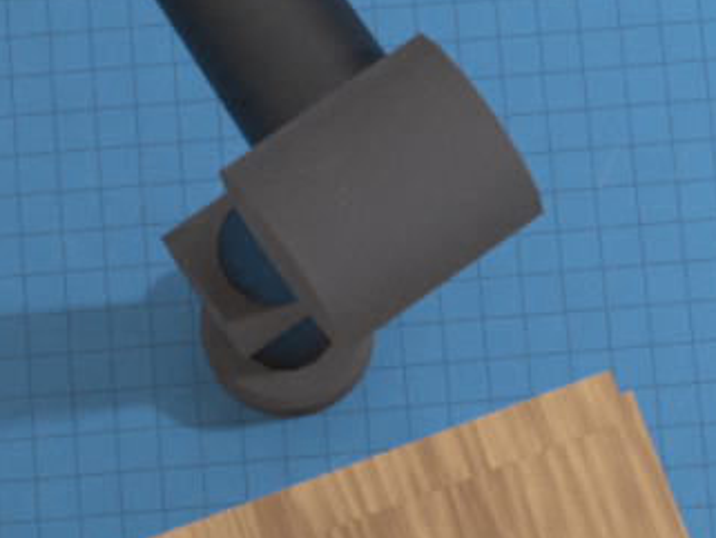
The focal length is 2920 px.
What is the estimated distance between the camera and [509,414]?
0.797m

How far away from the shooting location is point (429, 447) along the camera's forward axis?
79.5 cm

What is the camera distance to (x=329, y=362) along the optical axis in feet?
4.516

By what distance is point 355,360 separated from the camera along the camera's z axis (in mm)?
1377

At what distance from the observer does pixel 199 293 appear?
1.239 metres

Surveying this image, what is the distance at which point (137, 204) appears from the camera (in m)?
1.431

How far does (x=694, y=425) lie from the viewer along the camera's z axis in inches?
55.18
